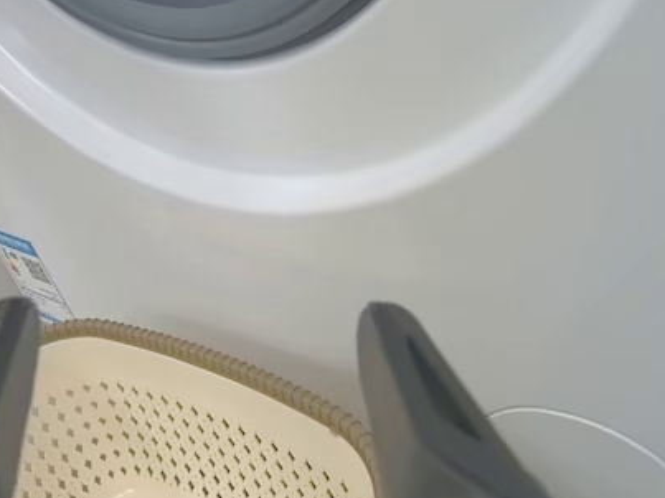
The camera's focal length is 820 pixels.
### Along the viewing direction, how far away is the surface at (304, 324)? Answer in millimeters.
453 millimeters

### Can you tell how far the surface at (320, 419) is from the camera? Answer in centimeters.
40.9 centimeters

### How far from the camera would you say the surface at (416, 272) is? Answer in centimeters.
37.6 centimeters

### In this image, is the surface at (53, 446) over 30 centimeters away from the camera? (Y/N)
Y

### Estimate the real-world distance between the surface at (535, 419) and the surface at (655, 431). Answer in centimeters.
5.2 centimeters

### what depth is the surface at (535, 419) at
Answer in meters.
0.401 meters

